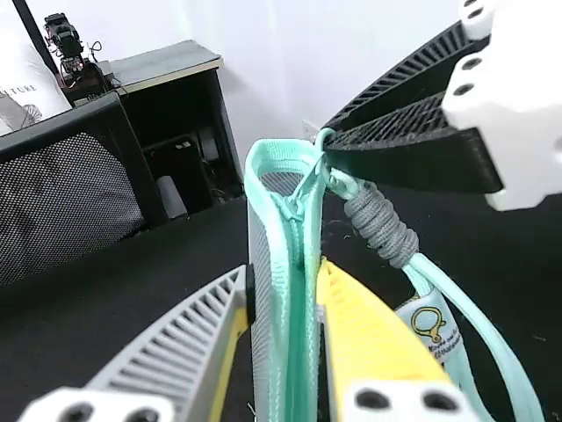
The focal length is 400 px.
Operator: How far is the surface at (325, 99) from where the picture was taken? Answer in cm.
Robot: 177 centimetres
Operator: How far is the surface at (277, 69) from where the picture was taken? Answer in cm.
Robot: 196 centimetres
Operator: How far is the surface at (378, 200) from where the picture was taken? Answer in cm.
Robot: 17 centimetres
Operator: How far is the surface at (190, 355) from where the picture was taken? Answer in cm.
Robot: 9 centimetres
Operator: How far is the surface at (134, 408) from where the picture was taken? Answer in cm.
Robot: 7 centimetres
